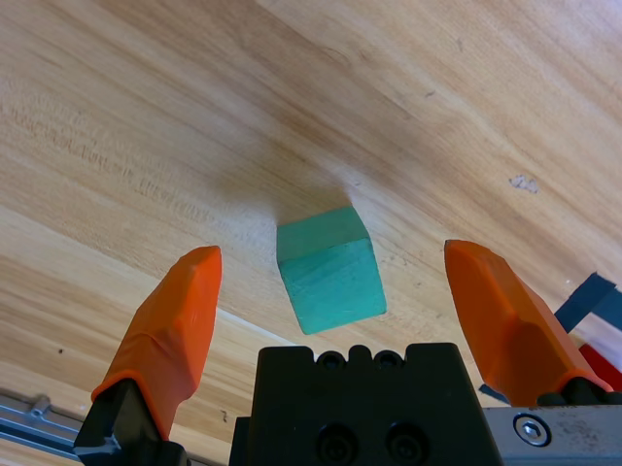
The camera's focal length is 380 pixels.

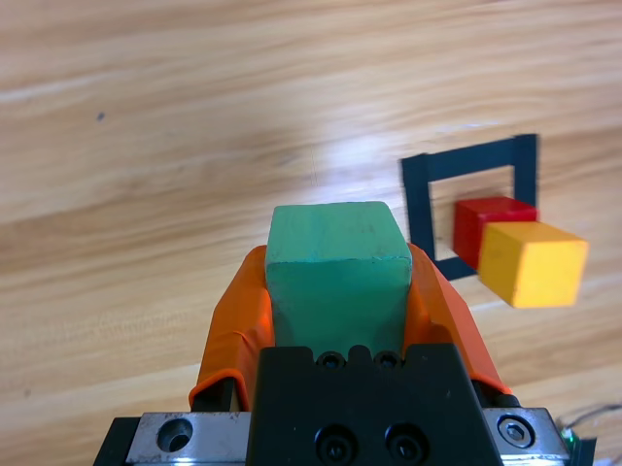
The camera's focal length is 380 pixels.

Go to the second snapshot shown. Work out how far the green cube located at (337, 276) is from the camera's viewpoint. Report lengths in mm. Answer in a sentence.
The green cube located at (337, 276) sits 112 mm from the camera.

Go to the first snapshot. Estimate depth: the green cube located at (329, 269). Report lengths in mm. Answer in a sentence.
The green cube located at (329, 269) has a depth from the camera of 163 mm.

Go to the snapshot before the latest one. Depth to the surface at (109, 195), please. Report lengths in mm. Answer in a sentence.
In camera coordinates, the surface at (109, 195) has a depth of 184 mm.

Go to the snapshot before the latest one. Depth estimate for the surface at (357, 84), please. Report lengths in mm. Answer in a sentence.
As far as I can tell, the surface at (357, 84) is 173 mm from the camera.

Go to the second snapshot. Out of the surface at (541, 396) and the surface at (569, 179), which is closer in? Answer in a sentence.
The surface at (541, 396) and the surface at (569, 179) differ in depth, and the closer of them is the surface at (569, 179).

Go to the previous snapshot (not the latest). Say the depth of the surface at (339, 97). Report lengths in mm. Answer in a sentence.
From where the picture was taken, the surface at (339, 97) is about 175 mm away.

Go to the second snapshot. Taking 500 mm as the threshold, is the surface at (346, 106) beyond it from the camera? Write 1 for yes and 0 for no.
0

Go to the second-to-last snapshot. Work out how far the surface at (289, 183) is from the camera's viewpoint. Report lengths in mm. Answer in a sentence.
Along the camera's viewing axis, the surface at (289, 183) is 189 mm out.

